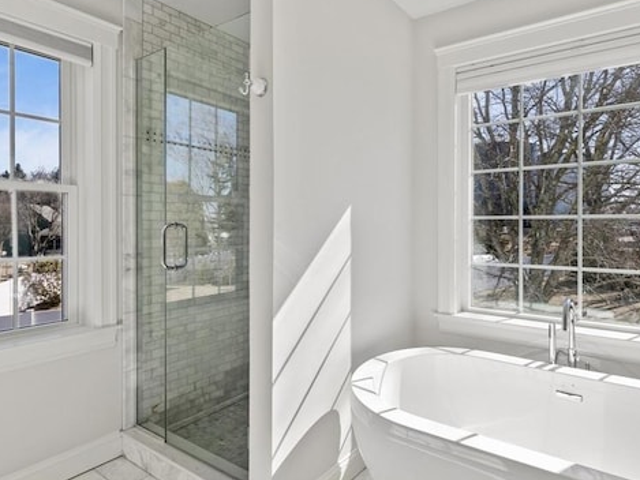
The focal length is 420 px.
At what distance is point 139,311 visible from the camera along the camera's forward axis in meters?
2.59

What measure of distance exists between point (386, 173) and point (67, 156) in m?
1.74

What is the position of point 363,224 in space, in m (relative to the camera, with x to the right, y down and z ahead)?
(0.24, -0.08, 2.26)

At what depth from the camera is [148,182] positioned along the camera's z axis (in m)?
2.59

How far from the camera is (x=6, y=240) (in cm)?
222

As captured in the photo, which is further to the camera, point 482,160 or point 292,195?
point 482,160

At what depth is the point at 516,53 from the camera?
2273 millimetres

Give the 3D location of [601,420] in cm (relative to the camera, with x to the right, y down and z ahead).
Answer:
(123, 79, 172)

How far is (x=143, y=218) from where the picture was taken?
2593 millimetres

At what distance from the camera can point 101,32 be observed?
243 cm

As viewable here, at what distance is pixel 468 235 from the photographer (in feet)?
8.40

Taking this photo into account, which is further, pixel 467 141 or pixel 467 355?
pixel 467 141

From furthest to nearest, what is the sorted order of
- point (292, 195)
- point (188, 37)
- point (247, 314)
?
1. point (188, 37)
2. point (247, 314)
3. point (292, 195)

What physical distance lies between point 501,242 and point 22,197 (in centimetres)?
258

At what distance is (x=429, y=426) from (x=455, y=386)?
2.54 ft

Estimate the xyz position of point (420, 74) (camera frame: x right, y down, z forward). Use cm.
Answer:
(64, -104, 264)

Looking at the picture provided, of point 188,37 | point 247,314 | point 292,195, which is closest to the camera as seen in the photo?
point 292,195

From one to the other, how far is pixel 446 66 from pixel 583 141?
897 mm

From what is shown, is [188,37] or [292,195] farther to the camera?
[188,37]

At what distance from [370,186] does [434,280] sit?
76 centimetres

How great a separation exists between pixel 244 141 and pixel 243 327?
97 centimetres

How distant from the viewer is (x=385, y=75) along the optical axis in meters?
2.42

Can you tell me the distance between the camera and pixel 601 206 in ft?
6.91
